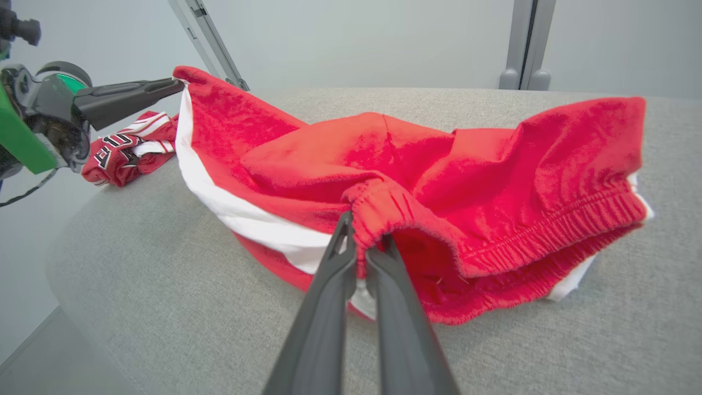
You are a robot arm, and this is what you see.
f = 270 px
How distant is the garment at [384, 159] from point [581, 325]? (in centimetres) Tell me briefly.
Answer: Somewhere around 15.8 cm.
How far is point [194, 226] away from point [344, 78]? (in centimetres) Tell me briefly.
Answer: approx 71.6 cm
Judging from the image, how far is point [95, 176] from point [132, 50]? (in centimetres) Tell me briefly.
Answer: My estimate is 55.2 cm.
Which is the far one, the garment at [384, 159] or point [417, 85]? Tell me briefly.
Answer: The farther one is point [417, 85].
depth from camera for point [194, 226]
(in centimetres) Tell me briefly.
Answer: The depth is 31.4 cm.
